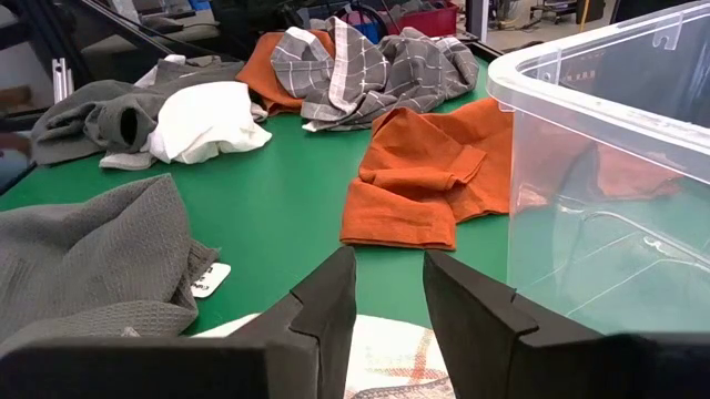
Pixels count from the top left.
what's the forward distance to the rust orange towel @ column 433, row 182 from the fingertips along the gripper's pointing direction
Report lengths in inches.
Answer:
Close to 8.6 inches.
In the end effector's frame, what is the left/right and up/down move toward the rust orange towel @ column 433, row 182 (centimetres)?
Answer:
Shift 5.8 centimetres to the right and 4.4 centimetres down.
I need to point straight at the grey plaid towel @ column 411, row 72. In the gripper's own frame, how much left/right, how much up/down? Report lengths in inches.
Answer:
To center the grey plaid towel @ column 411, row 72 on the tool axis, the gripper moves 2.4 inches to the right and 1.9 inches up.
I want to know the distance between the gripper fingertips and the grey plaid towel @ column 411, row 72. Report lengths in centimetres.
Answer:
42.4 centimetres.
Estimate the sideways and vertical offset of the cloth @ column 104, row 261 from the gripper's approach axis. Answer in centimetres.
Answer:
The in-plane displacement from the gripper axis to the cloth @ column 104, row 261 amounts to 19.1 centimetres to the left and 7.3 centimetres down.
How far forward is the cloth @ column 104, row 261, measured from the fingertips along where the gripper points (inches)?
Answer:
It's 5.0 inches.
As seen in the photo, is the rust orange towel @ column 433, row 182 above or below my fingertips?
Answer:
The rust orange towel @ column 433, row 182 appears above the fingertips in the photo.
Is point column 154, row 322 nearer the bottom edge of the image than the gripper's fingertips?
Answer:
Yes.
